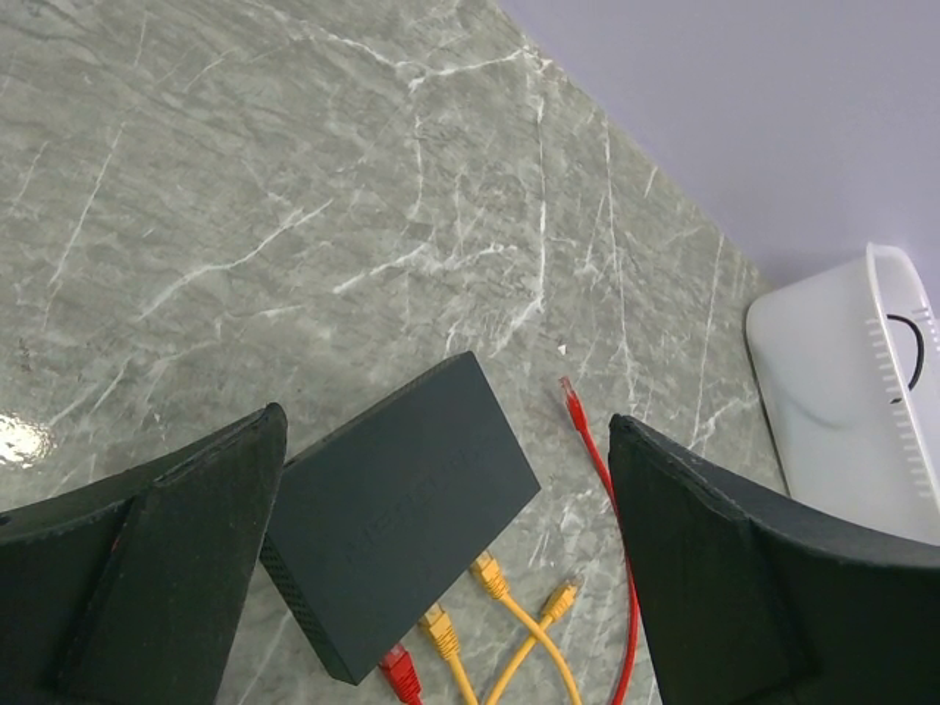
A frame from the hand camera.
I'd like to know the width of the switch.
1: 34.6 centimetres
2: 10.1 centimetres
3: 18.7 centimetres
2
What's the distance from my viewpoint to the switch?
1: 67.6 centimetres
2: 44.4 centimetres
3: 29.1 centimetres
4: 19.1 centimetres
3
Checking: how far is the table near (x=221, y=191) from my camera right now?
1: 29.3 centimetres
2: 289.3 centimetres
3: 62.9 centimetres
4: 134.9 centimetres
1
